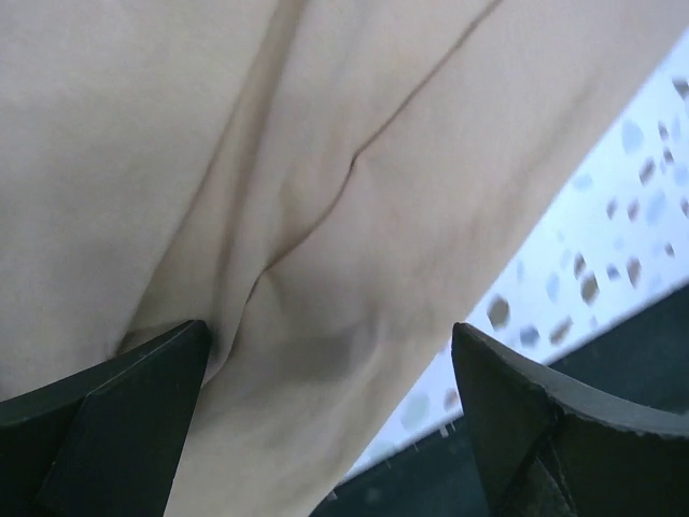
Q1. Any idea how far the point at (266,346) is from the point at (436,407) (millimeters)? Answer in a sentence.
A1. The point at (436,407) lies at a distance from the point at (266,346) of about 105 millimeters.

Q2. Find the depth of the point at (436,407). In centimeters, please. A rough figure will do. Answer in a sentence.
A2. The point at (436,407) sits 22 centimeters from the camera.

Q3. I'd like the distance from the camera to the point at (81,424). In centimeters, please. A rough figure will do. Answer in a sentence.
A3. The camera sees the point at (81,424) at a depth of 8 centimeters.

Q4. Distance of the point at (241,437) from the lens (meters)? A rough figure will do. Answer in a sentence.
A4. Relative to the camera, the point at (241,437) sits at a depth of 0.16 meters.

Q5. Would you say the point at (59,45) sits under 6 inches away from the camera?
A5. yes

